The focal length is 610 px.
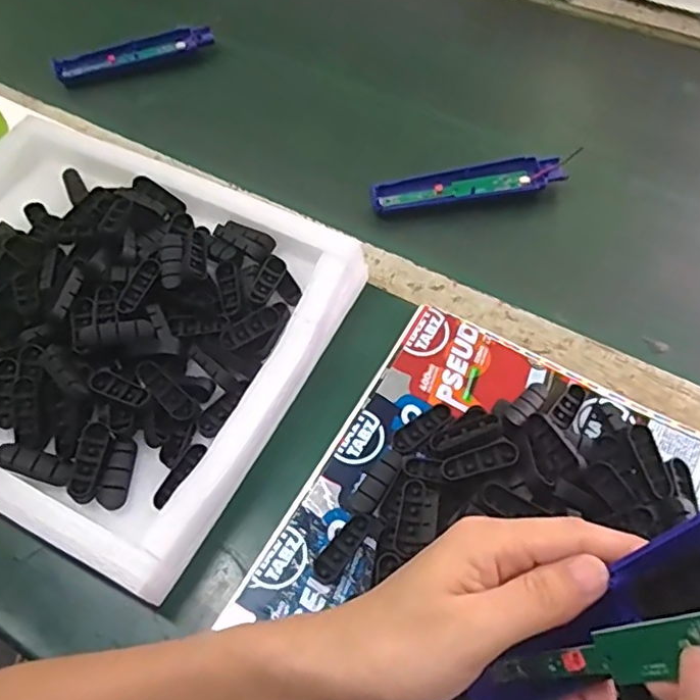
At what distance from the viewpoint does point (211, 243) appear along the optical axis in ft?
1.569

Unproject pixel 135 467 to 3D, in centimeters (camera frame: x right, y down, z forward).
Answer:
(-14.3, 7.9, 40.4)

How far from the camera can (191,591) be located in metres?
0.390

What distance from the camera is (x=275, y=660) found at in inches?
9.88

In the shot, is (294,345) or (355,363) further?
(355,363)

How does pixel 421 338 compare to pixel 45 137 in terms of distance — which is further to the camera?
pixel 45 137

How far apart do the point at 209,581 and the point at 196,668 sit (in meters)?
0.132

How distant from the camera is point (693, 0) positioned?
2.254ft

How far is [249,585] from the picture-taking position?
37.8 cm

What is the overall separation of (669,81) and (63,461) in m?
0.674

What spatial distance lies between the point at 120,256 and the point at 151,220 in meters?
0.048

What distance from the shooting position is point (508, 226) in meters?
0.550

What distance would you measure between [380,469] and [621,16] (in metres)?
0.605

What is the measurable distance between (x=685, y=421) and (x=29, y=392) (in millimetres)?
457

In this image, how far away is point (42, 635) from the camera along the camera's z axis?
379 mm

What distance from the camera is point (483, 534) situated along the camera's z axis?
0.837 feet

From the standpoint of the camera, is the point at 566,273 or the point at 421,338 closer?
the point at 421,338

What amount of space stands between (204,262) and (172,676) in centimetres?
29.2

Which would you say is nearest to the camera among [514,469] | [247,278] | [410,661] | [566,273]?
[410,661]

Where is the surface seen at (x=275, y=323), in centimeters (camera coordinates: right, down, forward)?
(-5.5, -1.9, 44.5)

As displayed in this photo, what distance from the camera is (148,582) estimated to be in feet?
1.170

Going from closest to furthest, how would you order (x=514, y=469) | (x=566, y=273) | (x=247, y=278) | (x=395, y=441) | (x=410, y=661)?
(x=410, y=661), (x=514, y=469), (x=395, y=441), (x=247, y=278), (x=566, y=273)

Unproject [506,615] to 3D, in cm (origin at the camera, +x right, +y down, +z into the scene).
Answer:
(6.0, 10.2, 23.2)
